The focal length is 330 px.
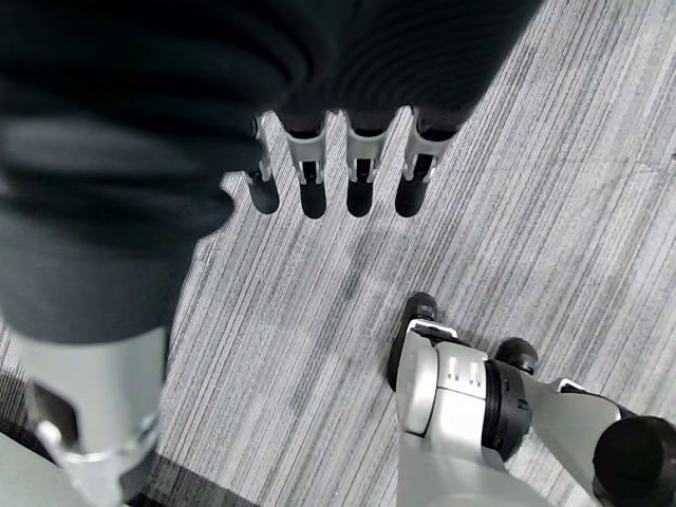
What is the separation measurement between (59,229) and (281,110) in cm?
5.1

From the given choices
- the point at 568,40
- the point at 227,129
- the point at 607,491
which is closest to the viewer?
the point at 227,129

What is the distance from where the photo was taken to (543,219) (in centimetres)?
55.8

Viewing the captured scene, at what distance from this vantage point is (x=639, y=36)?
1.765ft

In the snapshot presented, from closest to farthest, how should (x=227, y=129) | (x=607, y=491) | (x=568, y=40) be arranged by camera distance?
(x=227, y=129)
(x=607, y=491)
(x=568, y=40)

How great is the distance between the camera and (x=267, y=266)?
1.937ft

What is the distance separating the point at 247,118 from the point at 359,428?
24.92 inches

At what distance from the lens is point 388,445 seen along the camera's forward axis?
601mm

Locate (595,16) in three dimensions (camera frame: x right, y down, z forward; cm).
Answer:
(45.1, -41.8, 54.0)

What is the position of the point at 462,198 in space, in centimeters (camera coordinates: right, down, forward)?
(23.6, -12.1, 56.4)

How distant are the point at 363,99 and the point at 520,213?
0.58 metres

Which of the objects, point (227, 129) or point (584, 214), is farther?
point (584, 214)

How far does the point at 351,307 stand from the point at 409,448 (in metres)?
0.29

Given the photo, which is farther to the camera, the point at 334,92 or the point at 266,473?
the point at 266,473

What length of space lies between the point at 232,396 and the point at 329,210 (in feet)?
1.25

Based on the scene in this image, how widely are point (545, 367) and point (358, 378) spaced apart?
1.041 ft

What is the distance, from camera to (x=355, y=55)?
64 mm

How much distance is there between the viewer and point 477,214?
564mm

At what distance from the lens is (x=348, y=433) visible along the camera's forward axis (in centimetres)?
60.6

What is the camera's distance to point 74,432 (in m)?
0.07

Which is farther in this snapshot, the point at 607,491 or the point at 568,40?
the point at 568,40

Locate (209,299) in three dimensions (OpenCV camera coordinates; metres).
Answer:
(-0.203, 0.054, 0.604)

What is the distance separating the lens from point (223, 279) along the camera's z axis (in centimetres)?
59.9
